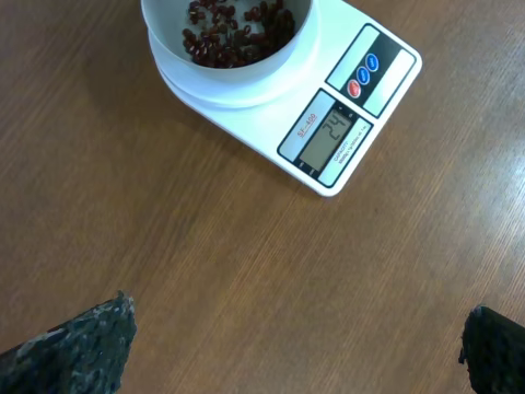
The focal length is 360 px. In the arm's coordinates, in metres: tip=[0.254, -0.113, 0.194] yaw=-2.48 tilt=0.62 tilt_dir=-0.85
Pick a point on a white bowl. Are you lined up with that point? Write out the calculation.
White bowl: pixel (171, 22)
Spot straight below the gripper: (311, 278)
Error right in the picture ≈ -0.109 m
Error up in the picture ≈ 0.194 m
Picture right, in the arm's axes = (cos(yaw), sin(yaw)) = (cos(-2.48), sin(-2.48)) = (-0.789, -0.614)
Picture up, in the arm's axes = (-sin(yaw), cos(yaw)) = (0.614, -0.789)
Move = error right · picture right + error up · picture up = -0.109 · (-0.789, -0.614) + 0.194 · (0.614, -0.789) = (0.205, -0.086) m
Goal = tip + move = (0.254, -0.113) + (0.205, -0.086) = (0.459, -0.199) m
Distance to move = √(0.205² + (-0.086)²) = 0.222 m
Lined up (within 0.02 m)? 0.222 ≥ 0.02, so no
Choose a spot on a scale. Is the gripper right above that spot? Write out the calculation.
Scale: pixel (307, 113)
Spot straight below the gripper: (311, 278)
Error right in the picture ≈ -0.004 m
Error up in the picture ≈ 0.136 m
Picture right, in the arm's axes = (cos(yaw), sin(yaw)) = (cos(-2.48), sin(-2.48)) = (-0.789, -0.614)
Picture up, in the arm's axes = (-sin(yaw), cos(yaw)) = (0.614, -0.789)
Move = error right · picture right + error up · picture up = -0.004 · (-0.789, -0.614) + 0.136 · (0.614, -0.789) = (0.087, -0.105) m
Goal = tip + move = (0.254, -0.113) + (0.087, -0.105) = (0.341, -0.218) m
Distance to move = √(0.087² + (-0.105)²) = 0.136 m
Lined up (within 0.02 m)? 0.136 ≥ 0.02, so no
